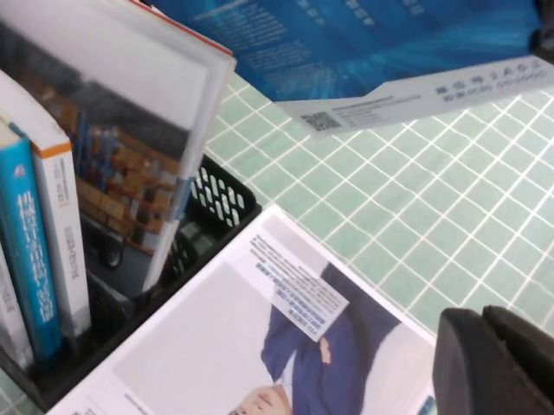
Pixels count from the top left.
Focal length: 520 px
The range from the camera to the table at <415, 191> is 64.7 centimetres.
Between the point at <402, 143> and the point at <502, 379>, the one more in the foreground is the point at <502, 379>.
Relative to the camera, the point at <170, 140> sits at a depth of 35.2 centimetres.
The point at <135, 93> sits 34.7 centimetres from the camera.
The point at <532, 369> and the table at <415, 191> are 57.3 centimetres apart.
